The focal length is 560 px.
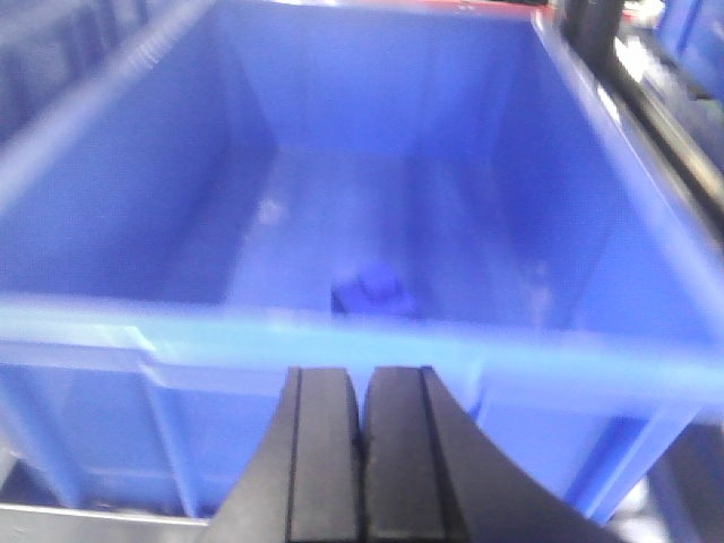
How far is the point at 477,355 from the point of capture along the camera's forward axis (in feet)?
0.69

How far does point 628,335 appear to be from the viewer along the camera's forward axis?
0.30 meters

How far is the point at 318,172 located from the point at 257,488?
562 mm

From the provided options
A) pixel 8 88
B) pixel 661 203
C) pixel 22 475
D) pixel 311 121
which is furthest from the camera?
pixel 311 121

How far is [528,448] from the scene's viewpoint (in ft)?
0.84

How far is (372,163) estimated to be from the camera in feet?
2.12

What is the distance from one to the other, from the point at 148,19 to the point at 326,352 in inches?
25.93

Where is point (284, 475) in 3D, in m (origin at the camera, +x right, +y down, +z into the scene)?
(-0.011, 0.032, 0.080)

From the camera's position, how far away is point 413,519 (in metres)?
0.07

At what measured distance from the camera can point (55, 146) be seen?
1.059ft

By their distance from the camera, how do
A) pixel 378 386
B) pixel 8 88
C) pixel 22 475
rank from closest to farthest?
pixel 378 386 → pixel 22 475 → pixel 8 88

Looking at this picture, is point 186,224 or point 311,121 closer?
point 186,224

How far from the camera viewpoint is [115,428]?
270 mm

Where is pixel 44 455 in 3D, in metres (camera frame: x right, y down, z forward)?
(-0.159, 0.101, 0.281)

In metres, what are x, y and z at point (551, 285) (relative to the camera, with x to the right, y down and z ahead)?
(0.145, 0.025, 0.427)

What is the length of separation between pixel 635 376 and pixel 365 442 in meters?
0.15

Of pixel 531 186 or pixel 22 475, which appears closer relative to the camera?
pixel 22 475

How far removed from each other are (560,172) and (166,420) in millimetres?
331

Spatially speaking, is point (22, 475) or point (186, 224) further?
point (186, 224)

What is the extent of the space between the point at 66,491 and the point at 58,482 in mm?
11

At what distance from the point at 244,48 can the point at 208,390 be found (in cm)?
45.8

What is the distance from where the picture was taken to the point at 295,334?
0.22m

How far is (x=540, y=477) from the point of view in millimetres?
277
